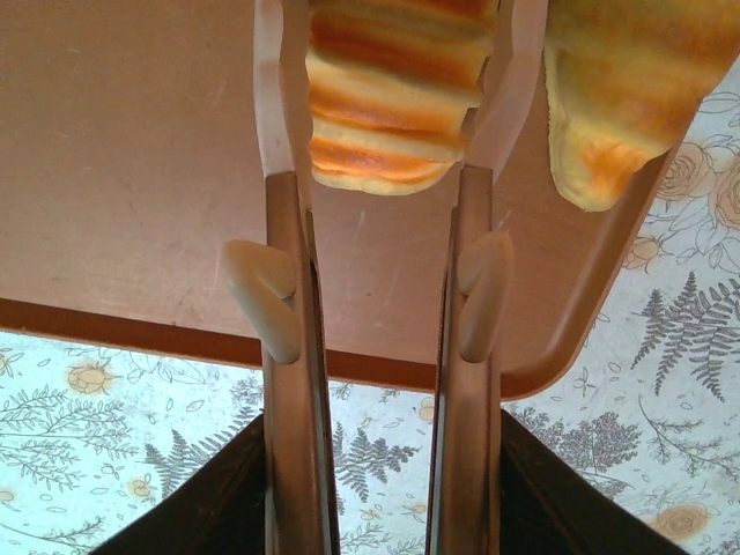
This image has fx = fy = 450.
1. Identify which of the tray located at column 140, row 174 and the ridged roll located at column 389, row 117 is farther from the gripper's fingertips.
tray
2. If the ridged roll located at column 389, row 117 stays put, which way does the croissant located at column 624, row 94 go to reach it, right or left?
left
